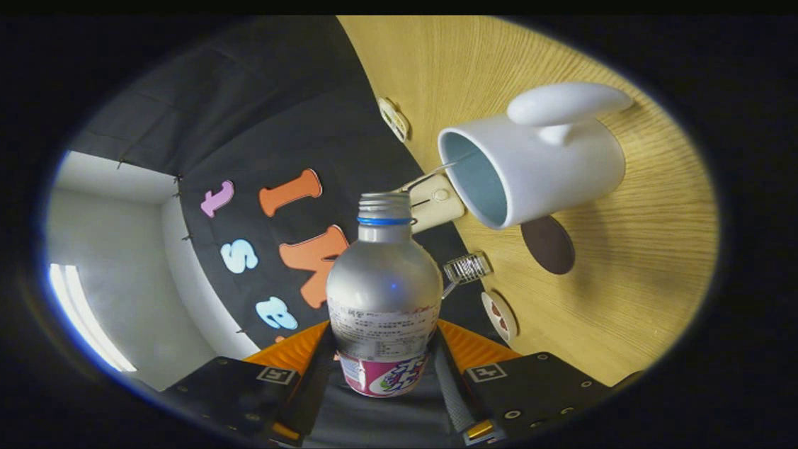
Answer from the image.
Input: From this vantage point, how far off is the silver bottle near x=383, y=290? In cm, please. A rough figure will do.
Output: 10cm
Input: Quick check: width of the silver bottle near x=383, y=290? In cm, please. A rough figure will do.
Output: 6cm
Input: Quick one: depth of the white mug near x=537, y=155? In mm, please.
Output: 86mm
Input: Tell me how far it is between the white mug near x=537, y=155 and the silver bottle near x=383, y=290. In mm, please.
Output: 106mm
